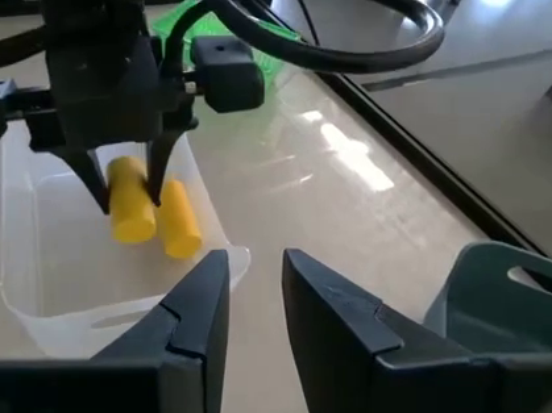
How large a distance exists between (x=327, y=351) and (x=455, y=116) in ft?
8.44

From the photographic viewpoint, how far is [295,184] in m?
0.43

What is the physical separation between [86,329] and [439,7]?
12.557 feet

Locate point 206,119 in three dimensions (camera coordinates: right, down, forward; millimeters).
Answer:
(-78, -97, 467)

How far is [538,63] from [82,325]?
144.37 inches

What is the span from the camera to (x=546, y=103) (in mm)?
2787

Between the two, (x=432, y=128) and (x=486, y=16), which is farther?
(x=486, y=16)

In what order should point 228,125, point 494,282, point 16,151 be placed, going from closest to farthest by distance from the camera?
point 16,151
point 494,282
point 228,125

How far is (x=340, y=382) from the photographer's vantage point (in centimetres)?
7.4

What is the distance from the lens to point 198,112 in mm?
471

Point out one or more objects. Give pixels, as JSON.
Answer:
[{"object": "clear bin", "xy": [29, 288]}]

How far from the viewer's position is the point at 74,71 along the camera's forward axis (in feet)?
0.62

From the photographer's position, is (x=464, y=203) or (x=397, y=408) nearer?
(x=397, y=408)

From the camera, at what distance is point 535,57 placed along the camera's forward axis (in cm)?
323.6

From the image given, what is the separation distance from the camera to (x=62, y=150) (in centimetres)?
24.1

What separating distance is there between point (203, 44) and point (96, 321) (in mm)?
177

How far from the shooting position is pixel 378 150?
50.4 cm

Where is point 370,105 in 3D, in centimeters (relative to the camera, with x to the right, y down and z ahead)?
(11.3, -12.3, 53.7)
